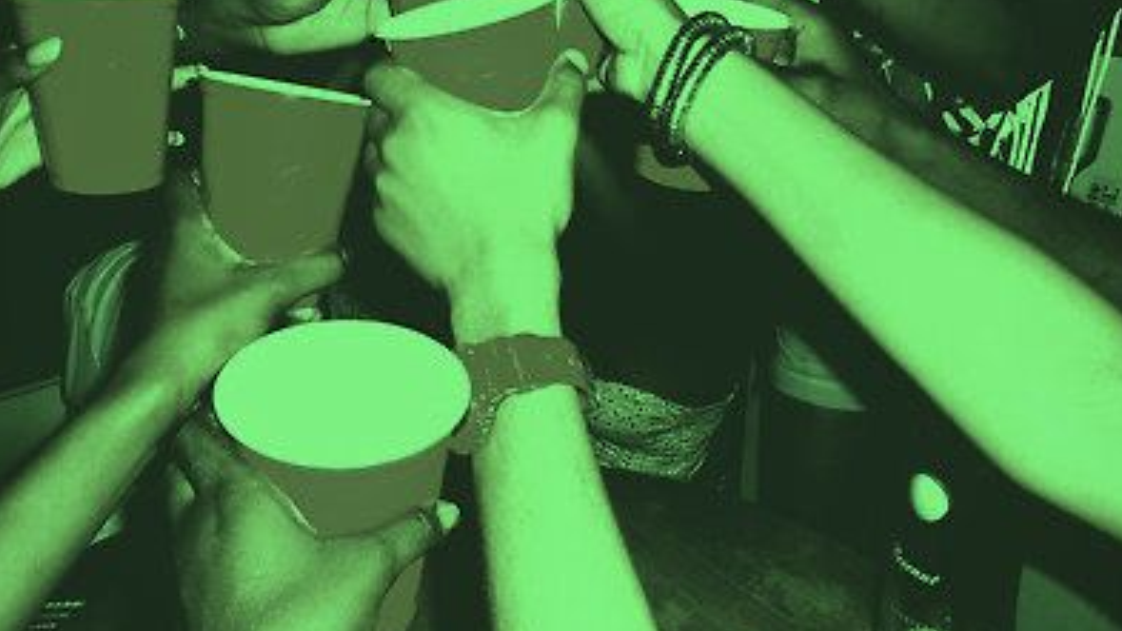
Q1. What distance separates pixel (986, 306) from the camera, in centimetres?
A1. I'd say 34.7 cm.

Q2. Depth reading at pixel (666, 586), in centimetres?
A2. 53.2 cm, roughly.

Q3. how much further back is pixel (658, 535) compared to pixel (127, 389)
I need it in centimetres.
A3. Depth difference is 11.3 cm.

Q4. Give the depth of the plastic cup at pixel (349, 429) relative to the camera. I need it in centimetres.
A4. That's 44.3 cm.

